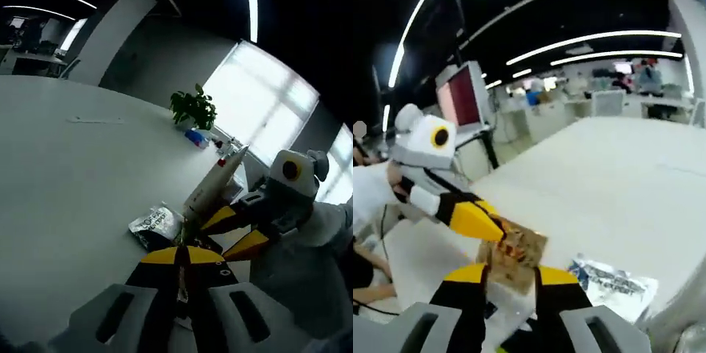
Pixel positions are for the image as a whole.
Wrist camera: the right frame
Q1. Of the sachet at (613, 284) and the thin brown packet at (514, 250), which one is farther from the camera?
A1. the sachet

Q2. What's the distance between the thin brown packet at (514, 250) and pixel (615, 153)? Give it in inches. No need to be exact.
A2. 17 inches

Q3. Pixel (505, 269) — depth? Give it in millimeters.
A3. 125 millimeters

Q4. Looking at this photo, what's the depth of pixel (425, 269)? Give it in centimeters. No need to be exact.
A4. 22 centimeters

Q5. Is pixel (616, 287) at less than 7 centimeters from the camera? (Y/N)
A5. N

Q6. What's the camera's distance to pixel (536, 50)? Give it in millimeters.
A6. 3737 millimeters

